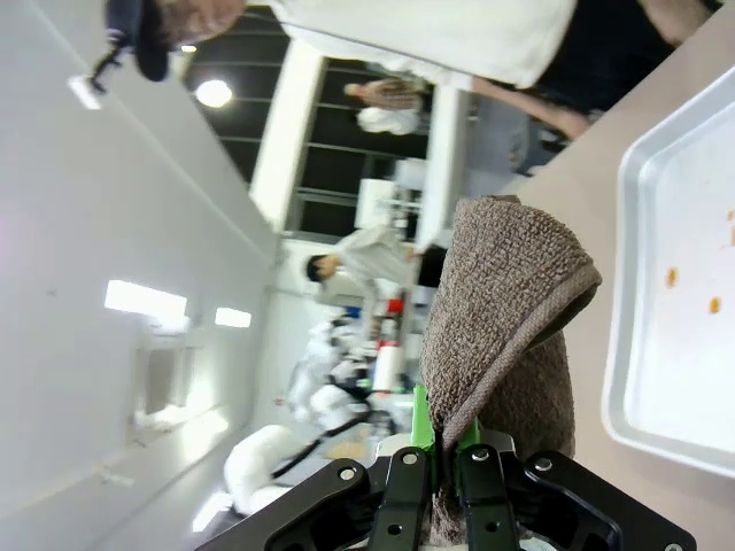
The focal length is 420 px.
What distance separates the brown towel at pixel (505,333) from the camera?
About 0.11 meters.

farther from camera: the spot at (554,154) or the spot at (656,348)?
The spot at (554,154).

What's the range from the camera to the spot at (56,313)?
About 1.71 meters.

Compute the norm of the vector from the brown towel at pixel (505,333) to the spot at (56,313).
About 2.23 meters.

Is the spot at (255,373) nearer than 10 meters to the camera or not?
Yep.

